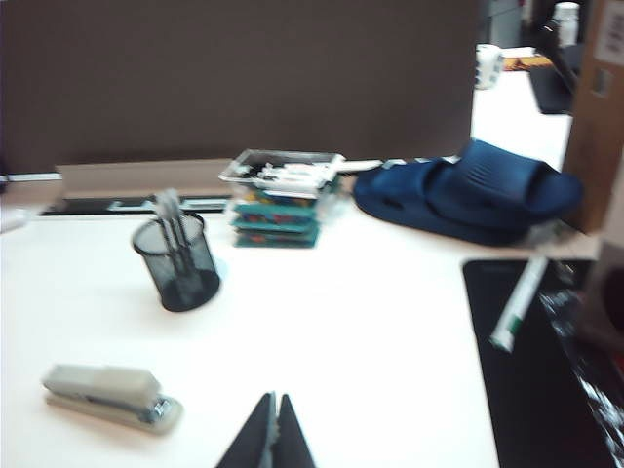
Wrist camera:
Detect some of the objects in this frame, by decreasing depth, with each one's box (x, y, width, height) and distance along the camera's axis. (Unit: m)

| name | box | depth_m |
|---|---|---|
| clear plastic tray | [219, 149, 125, 49] | 0.691 |
| blue slide sandal | [354, 140, 228, 105] | 0.567 |
| cardboard box | [564, 0, 60, 232] | 0.547 |
| black mesh pen holder | [133, 214, 87, 98] | 0.537 |
| beige stapler | [43, 365, 139, 69] | 0.420 |
| black mat | [463, 260, 152, 208] | 0.403 |

